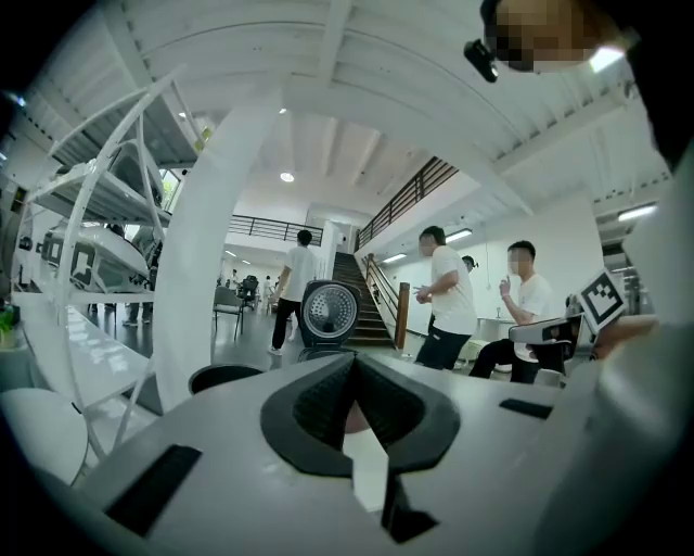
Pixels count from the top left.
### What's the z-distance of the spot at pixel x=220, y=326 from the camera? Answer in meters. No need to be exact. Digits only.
2.48

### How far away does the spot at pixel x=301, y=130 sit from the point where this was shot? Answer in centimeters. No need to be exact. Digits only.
378

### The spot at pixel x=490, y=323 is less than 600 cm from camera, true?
yes

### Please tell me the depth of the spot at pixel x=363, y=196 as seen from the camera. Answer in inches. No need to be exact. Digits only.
248

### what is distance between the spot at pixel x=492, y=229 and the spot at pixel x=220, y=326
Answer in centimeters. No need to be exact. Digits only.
541

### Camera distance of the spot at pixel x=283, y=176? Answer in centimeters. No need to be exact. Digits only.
513

